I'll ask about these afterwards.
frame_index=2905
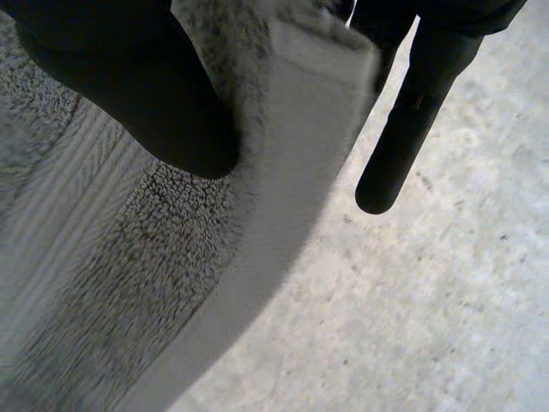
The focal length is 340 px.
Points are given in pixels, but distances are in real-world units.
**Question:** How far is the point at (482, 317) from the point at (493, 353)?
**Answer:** Estimated: 5.7 cm.

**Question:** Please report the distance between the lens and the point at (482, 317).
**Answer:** 56.3 cm, roughly.

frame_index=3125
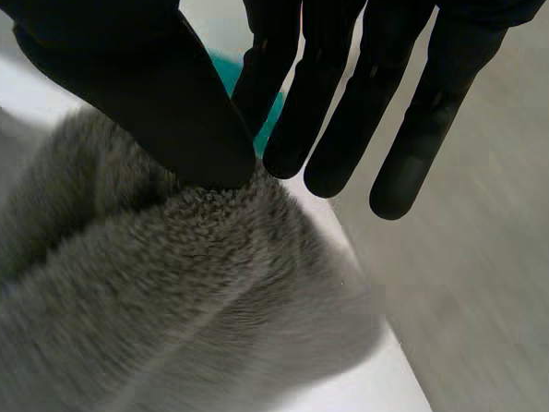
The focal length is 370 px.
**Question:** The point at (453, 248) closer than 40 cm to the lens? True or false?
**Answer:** False.

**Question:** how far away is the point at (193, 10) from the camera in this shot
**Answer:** About 71.5 cm from the camera.

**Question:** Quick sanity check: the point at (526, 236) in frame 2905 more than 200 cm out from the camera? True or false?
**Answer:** False.

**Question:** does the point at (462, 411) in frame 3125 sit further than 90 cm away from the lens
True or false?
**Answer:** False.

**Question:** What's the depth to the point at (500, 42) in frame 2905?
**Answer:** 74.6 cm.

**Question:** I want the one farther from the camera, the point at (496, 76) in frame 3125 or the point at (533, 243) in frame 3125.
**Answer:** The point at (496, 76) in frame 3125 is the more distant one.

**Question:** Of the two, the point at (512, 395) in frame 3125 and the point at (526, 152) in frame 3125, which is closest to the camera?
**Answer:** The point at (512, 395) in frame 3125 sits closer.

